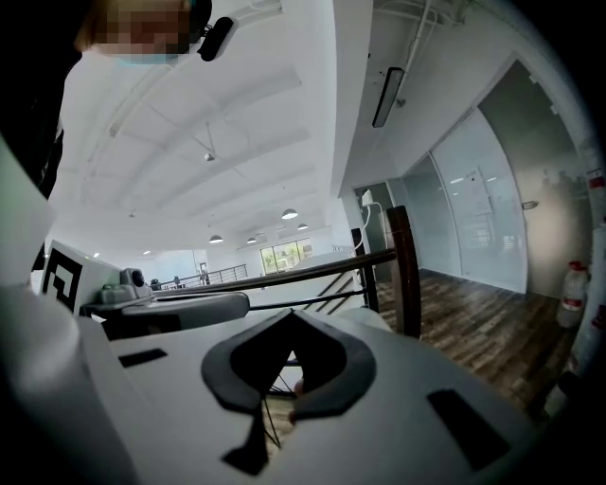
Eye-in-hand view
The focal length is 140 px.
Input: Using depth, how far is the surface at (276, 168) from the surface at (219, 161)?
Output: Roughly 1.47m.
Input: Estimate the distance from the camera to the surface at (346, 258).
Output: Roughly 2.32m.
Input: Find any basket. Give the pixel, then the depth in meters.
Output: Not in view.
